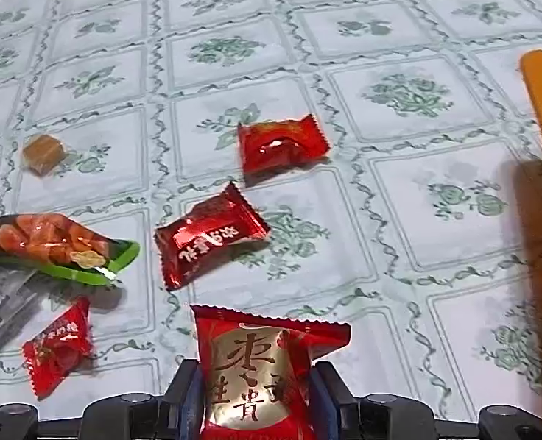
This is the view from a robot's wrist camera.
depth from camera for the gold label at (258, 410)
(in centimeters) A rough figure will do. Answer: about 12 centimeters
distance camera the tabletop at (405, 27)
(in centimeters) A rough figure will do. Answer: about 38 centimeters
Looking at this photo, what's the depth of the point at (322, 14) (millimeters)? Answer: about 398 millimeters
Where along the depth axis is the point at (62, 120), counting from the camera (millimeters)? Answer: about 344 millimeters
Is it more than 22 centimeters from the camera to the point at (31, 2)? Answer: yes
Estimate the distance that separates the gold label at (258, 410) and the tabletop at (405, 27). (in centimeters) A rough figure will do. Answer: about 33 centimeters
